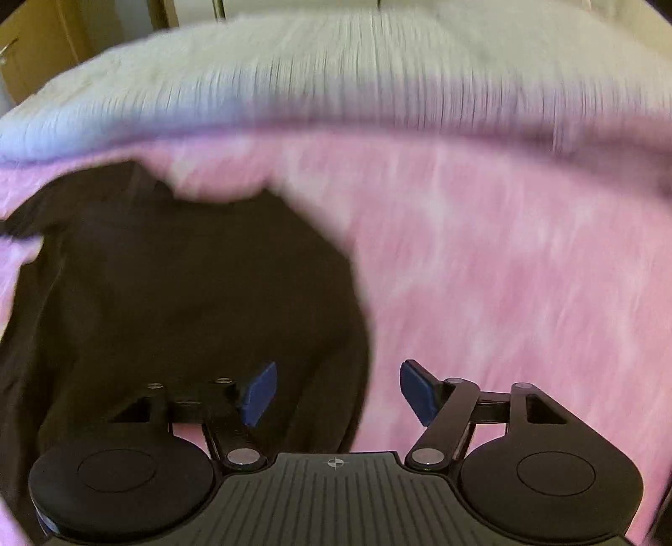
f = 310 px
additional distance point (174, 221) beyond point (124, 301) - 5 centimeters
additional distance point (339, 330) beyond point (249, 464) - 18 centimeters
additional distance point (288, 154) beyond point (450, 331) - 13 centimeters
lens-to-point (64, 286) distance - 27 centimeters
